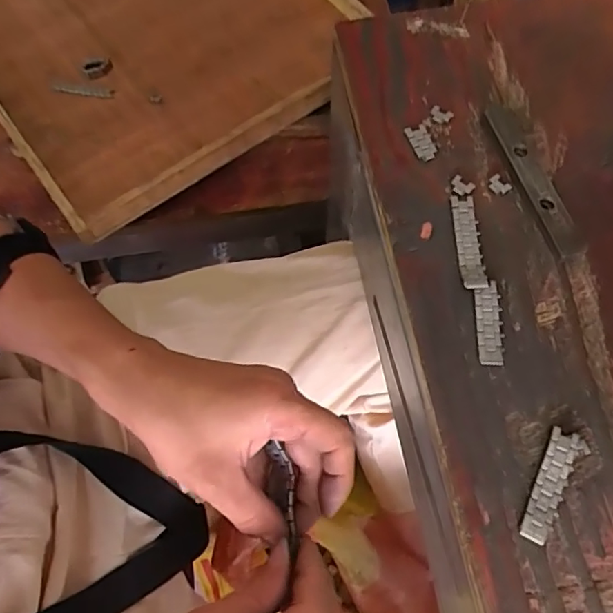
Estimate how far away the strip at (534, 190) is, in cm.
31.0
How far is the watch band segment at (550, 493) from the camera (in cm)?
25.0
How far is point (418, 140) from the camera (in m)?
0.32
